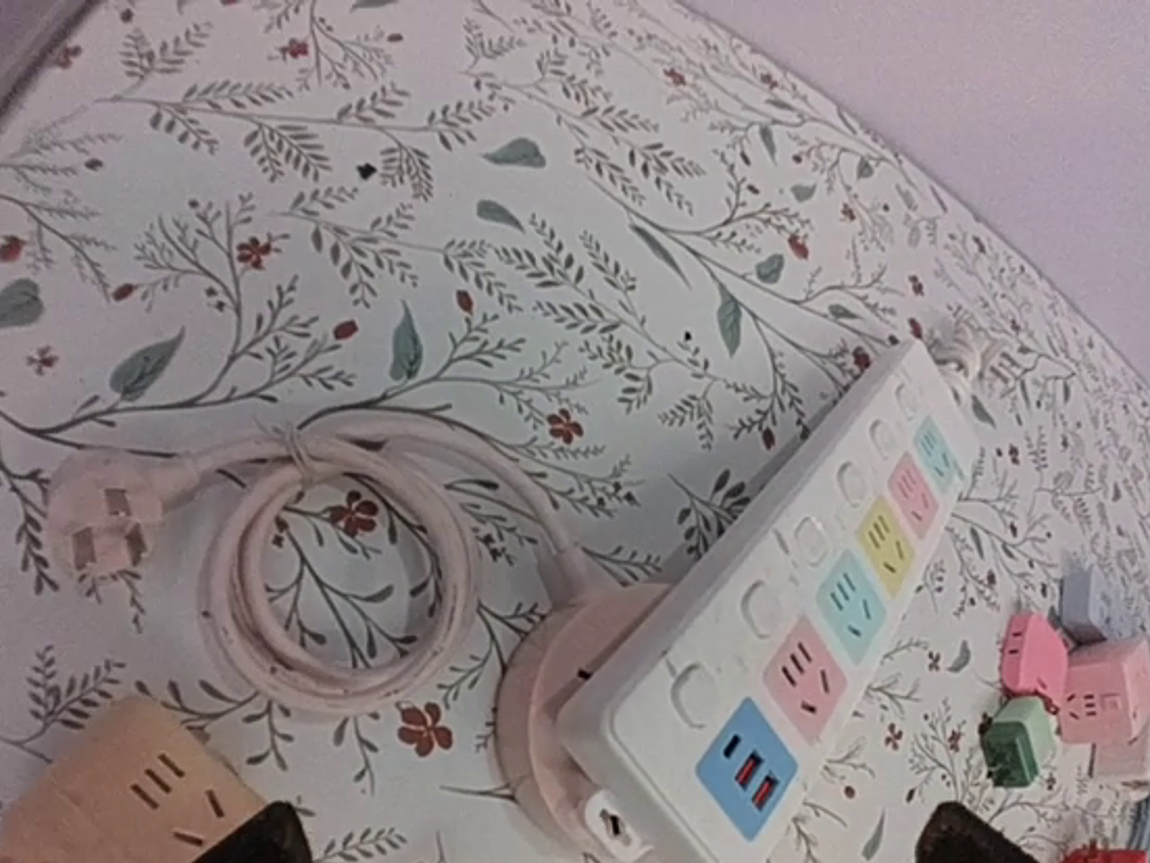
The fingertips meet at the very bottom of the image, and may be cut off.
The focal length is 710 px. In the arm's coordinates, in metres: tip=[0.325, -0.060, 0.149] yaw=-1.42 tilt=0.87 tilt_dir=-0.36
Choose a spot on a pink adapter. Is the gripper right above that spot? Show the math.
Pink adapter: at (1032, 668)
Where the gripper would land: (389, 764)
Offset right in the image ≈ 0.379 m
Offset up in the image ≈ 0.031 m
Image right, in the arm's axes = (cos(yaw), sin(yaw)) = (cos(-1.42), sin(-1.42)) = (0.150, -0.989)
Image up, in the arm's axes = (-sin(yaw), cos(yaw)) = (0.989, 0.150)
Move = offset right * image right + offset up * image up = 0.379 * (0.150, -0.989) + 0.031 * (0.989, 0.150) = (0.088, -0.370) m
Goal = tip + move = (0.325, -0.060) + (0.088, -0.370) = (0.413, -0.430) m
Length of the move = sqrt(0.088^2 + (-0.370)^2) = 0.380 m
Lined up (within 0.02 m)? 0.380 >= 0.02, so no
